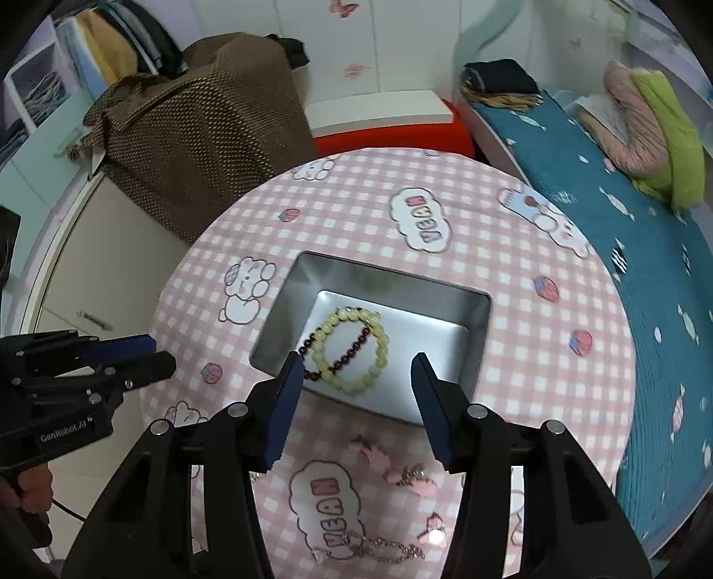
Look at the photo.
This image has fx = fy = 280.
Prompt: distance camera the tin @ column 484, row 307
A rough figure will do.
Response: Roughly 17 cm from the viewpoint.

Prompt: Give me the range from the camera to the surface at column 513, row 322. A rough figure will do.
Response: Roughly 22 cm from the viewpoint.

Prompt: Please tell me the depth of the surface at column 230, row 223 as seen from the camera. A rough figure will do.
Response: 33 cm.

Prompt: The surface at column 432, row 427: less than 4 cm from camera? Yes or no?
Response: No

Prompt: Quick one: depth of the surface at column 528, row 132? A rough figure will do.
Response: About 77 cm from the camera.

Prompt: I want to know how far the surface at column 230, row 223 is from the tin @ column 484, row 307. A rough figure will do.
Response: 31 cm

